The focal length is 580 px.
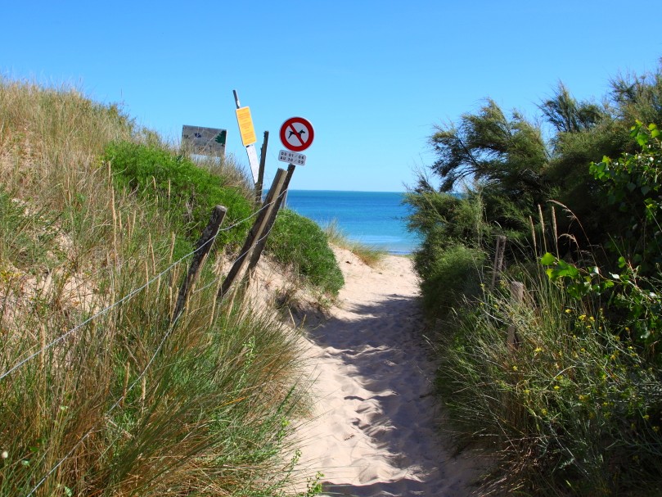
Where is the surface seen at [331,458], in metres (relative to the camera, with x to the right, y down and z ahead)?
(0.00, 1.65, 4.54)

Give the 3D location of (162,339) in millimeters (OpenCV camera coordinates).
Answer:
(-964, 520, 3330)

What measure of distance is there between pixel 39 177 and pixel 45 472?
474cm

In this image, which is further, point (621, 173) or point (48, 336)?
point (621, 173)

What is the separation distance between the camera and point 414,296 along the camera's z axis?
12.6 metres

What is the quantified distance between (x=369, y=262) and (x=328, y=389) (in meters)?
10.6

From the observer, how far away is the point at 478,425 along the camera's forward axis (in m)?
4.49

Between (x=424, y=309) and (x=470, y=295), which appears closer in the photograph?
(x=470, y=295)

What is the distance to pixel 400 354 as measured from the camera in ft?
25.9

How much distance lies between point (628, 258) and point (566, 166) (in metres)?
3.08

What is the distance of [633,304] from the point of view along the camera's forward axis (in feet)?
11.3

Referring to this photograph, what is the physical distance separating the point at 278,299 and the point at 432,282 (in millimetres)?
2407

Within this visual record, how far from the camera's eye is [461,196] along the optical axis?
10083 millimetres

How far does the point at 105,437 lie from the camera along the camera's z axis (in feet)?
8.78

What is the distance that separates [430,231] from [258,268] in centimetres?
315

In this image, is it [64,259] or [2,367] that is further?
[64,259]

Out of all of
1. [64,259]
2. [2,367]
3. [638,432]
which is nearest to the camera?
[2,367]

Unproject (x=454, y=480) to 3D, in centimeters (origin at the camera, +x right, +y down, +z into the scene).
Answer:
(91, 170, 424)

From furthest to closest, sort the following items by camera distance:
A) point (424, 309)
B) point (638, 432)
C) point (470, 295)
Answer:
point (424, 309) > point (470, 295) > point (638, 432)

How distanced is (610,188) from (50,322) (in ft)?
14.6

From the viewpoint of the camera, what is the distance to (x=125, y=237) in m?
4.59

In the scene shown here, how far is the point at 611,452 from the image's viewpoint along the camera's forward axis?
10.9 feet

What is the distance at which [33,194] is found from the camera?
610 centimetres
